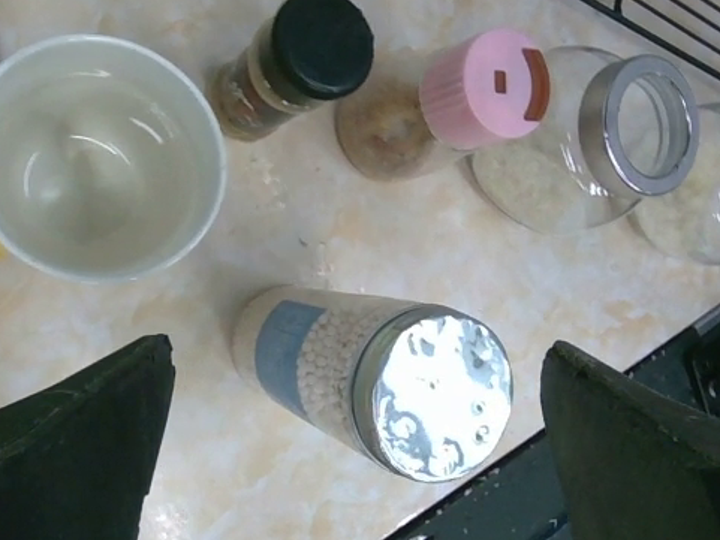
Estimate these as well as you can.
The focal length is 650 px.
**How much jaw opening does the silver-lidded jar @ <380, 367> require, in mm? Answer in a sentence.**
The true width of the silver-lidded jar @ <380, 367> is 53 mm.

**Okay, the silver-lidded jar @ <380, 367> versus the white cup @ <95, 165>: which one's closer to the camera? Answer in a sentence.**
Looking at the silver-lidded jar @ <380, 367> and the white cup @ <95, 165>, the camera sits closer to the silver-lidded jar.

